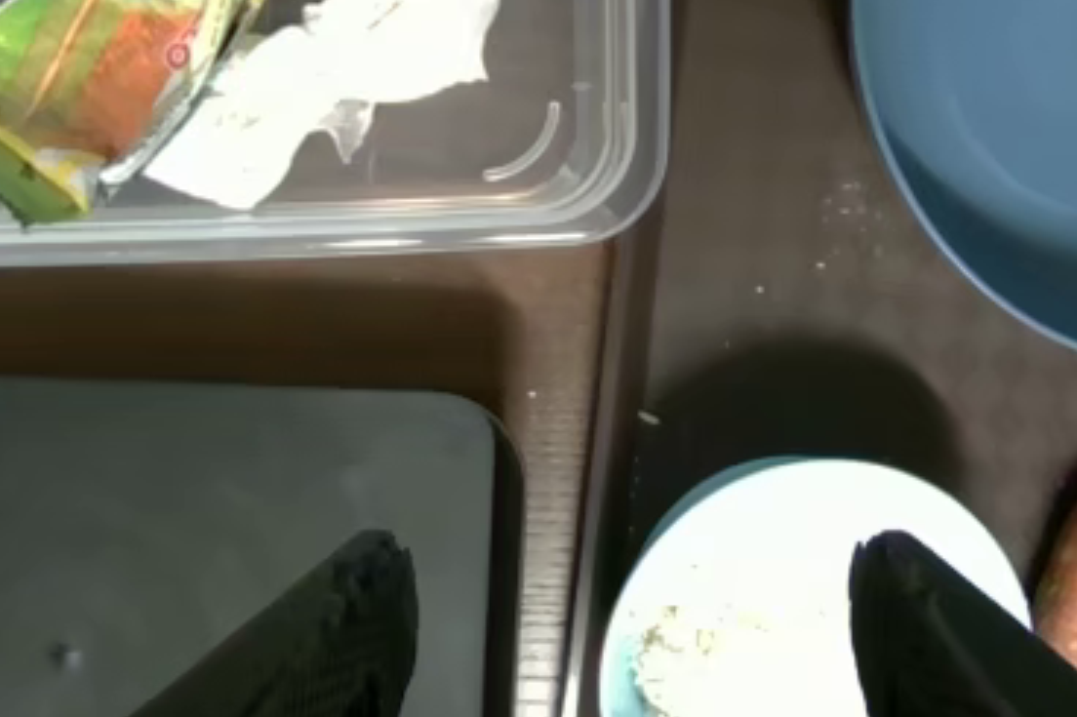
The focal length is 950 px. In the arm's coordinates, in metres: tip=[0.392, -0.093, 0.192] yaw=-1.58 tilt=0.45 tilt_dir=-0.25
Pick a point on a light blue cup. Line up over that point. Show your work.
Light blue cup: pixel (774, 496)
Spot straight below the gripper: (549, 341)
Error right in the image ≈ 0.061 m
Error up in the image ≈ -0.039 m
Image right, in the arm's axes = (cos(yaw), sin(yaw)) = (cos(-1.58), sin(-1.58)) = (-0.009, -1.000)
Image up, in the arm's axes = (-sin(yaw), cos(yaw)) = (1.000, -0.009)
Move = error right × image right + error up × image up = 0.061 × (-0.009, -1.000) + (-0.039) × (1.000, -0.009) = (-0.040, -0.061) m
Target = tip + move = (0.392, -0.093) + (-0.040, -0.061) = (0.352, -0.154) m
Distance to move = √((-0.040)² + (-0.061)²) = 0.073 m
Lined up already (within 0.02 m)? 0.073 ≥ 0.02, so no
